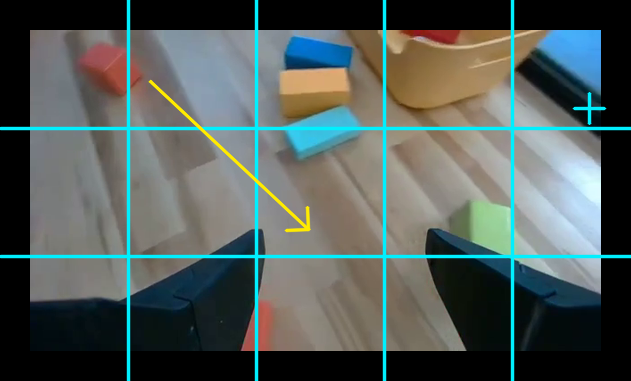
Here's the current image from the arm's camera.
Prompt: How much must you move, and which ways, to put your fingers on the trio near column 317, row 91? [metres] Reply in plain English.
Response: The trio near column 317, row 91 is 0.014 m left, 0.048 m up and 0.165 m forward.

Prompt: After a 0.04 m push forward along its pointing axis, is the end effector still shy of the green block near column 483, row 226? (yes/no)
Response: yes

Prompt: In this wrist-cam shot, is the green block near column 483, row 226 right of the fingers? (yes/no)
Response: yes

